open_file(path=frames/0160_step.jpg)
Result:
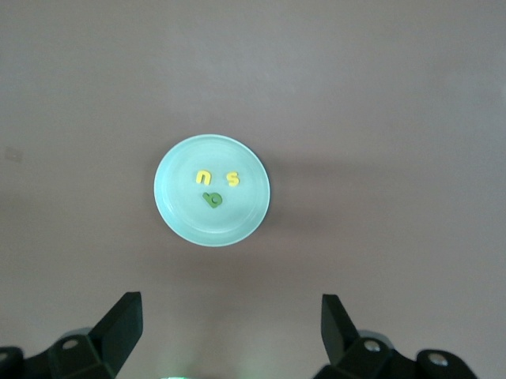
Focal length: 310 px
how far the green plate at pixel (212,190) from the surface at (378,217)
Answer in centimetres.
About 30.4 centimeters.
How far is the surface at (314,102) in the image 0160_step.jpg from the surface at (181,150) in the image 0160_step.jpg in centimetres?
About 23.7 centimeters.
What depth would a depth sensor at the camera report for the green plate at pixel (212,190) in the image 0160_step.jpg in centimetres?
About 54.2 centimeters.
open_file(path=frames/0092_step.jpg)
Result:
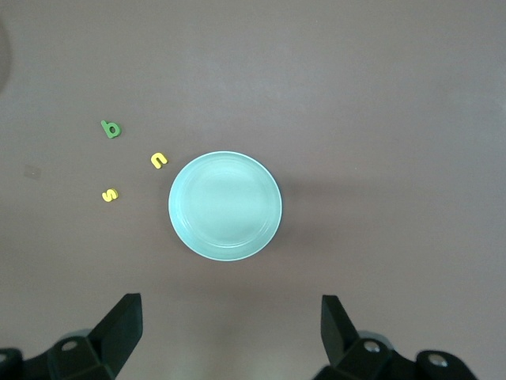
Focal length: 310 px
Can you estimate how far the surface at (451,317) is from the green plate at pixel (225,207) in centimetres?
About 49.2 centimeters.
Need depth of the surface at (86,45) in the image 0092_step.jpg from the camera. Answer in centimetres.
About 50.9 centimeters.
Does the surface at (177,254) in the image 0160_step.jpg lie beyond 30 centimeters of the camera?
Yes.
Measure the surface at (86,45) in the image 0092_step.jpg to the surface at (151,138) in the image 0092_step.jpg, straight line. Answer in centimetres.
About 18.5 centimeters.
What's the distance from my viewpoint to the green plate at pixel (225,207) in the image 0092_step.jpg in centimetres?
About 55.6 centimeters.
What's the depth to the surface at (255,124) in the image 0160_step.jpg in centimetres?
About 51.7 centimeters.
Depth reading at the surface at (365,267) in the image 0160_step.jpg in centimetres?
About 58.0 centimeters.
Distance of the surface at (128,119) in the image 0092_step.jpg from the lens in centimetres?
About 53.3 centimeters.
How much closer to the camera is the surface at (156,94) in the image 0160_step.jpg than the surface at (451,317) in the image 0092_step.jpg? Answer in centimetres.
8.8 centimeters.
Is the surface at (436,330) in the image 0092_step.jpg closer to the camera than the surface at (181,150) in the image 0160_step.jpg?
No.
